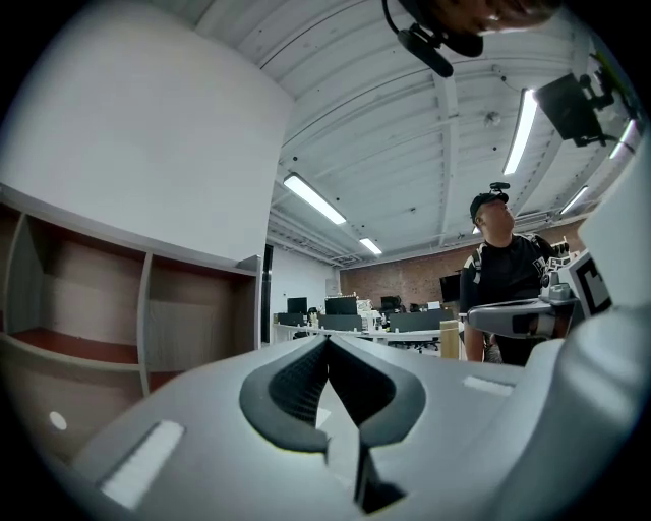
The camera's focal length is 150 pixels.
Question: Identify whichever of the point at (x=335, y=184) and the point at (x=223, y=152) lies farther from the camera.
Answer: The point at (x=335, y=184)

Question: Identify whichever of the point at (x=444, y=189) and the point at (x=426, y=297) lies farther from the camera.
Answer: The point at (x=426, y=297)

Question: Identify whichever of the point at (x=355, y=175) and the point at (x=297, y=206) lies farther from the camera.
Answer: The point at (x=297, y=206)

Question: the depth at the point at (x=455, y=198)?
Answer: Approximately 229 cm

